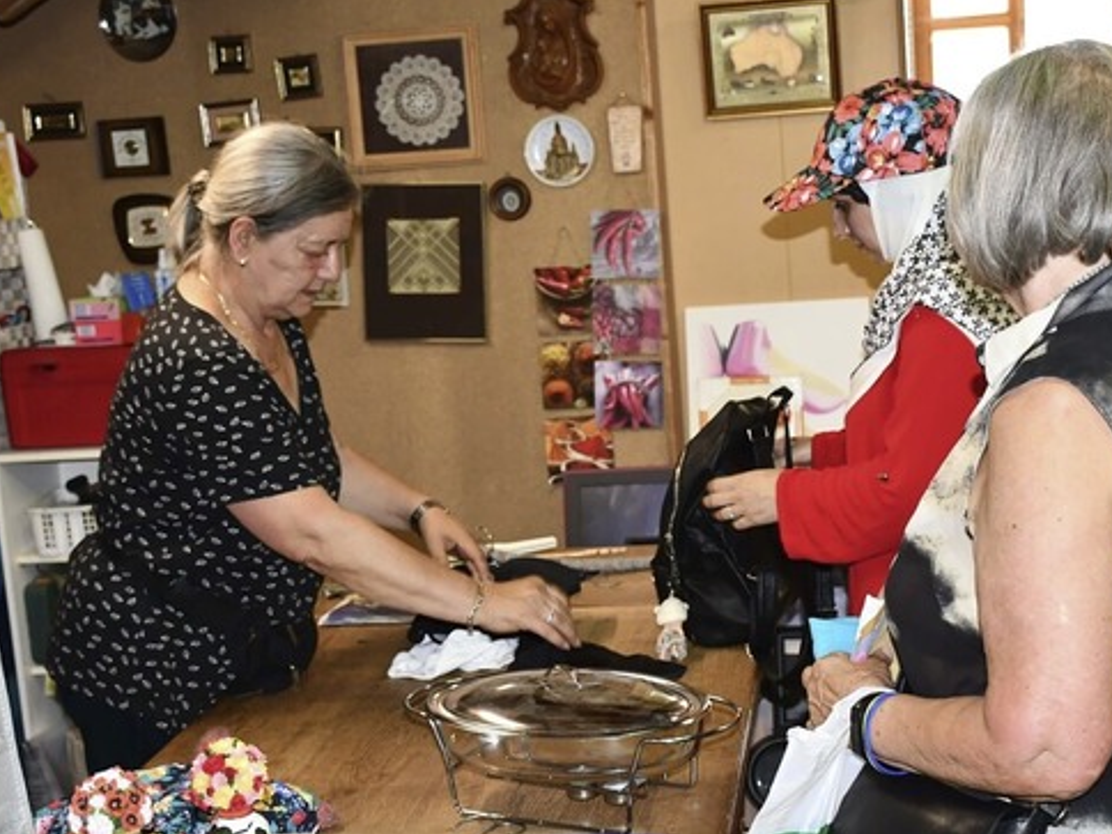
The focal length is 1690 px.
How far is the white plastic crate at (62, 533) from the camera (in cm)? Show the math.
Edges: (30, 524), (96, 524)
Physical size: about 19.2 cm
Size in the image = 96 - 30 = 66 px
Distance from the camera = focal length * physical size / size in the image = 1690 * 19.2 / 66 = 491.6 cm
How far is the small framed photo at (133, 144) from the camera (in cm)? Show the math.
Edges: (97, 148), (168, 148)
Physical size: about 23.3 cm
Size in the image = 168 - 97 = 71 px
Distance from the camera = focal length * physical size / size in the image = 1690 * 23.3 / 71 = 554.6 cm
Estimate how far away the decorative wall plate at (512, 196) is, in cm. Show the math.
Edges: (509, 175), (509, 222)
Physical size: about 14.9 cm
Size in the image = 222 - 175 = 47 px
Distance from the camera = focal length * physical size / size in the image = 1690 * 14.9 / 47 = 535.8 cm
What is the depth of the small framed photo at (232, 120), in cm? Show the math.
Edges: (200, 126), (260, 118)
Physical size: about 19.8 cm
Size in the image = sqrt((260 - 200)^2 + (126 - 118)^2) = 61 px
Distance from the camera = focal length * physical size / size in the image = 1690 * 19.8 / 61 = 548.6 cm
